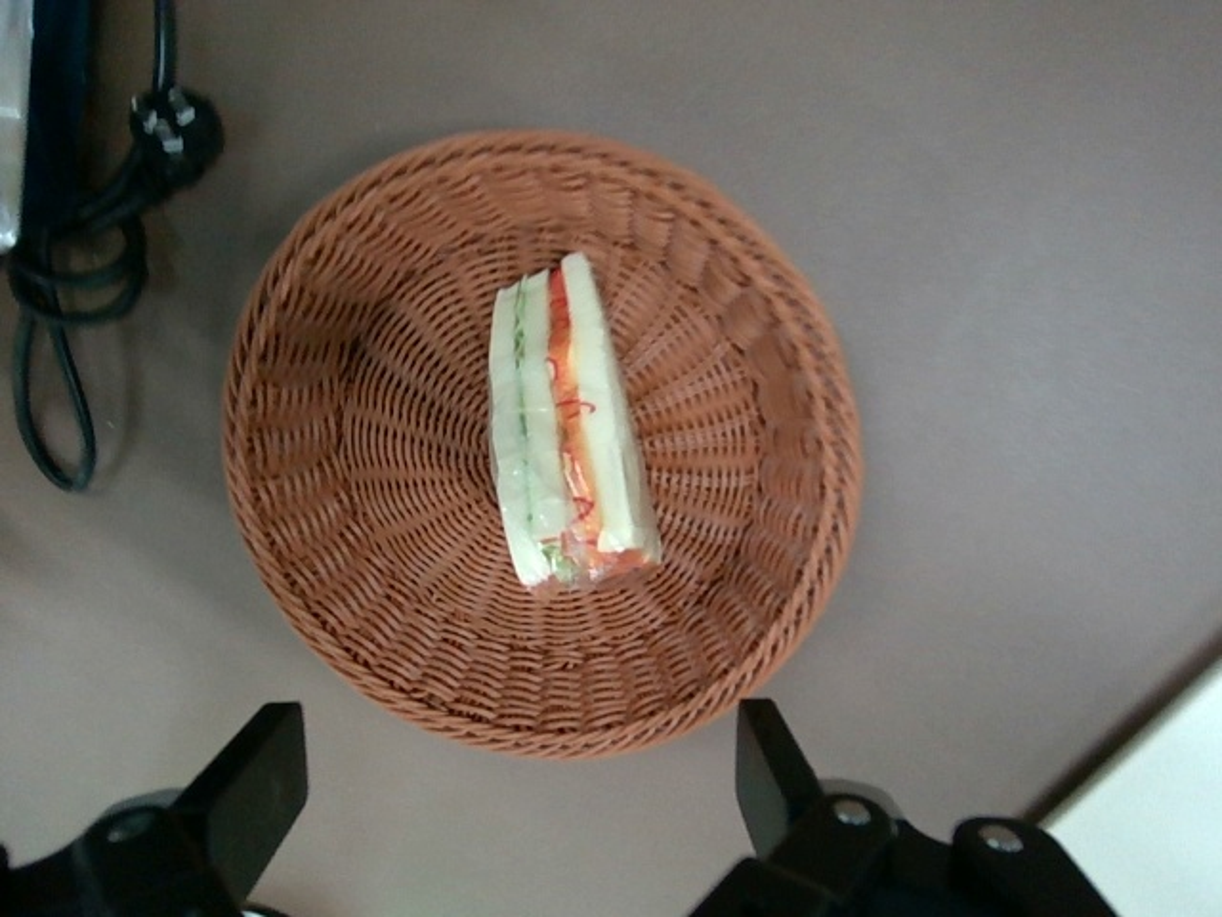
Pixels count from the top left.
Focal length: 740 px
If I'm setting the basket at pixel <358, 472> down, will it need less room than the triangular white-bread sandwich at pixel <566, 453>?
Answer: No.
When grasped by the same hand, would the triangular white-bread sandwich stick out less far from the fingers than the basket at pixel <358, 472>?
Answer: Yes.
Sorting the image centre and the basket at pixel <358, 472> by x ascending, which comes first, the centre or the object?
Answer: The object.
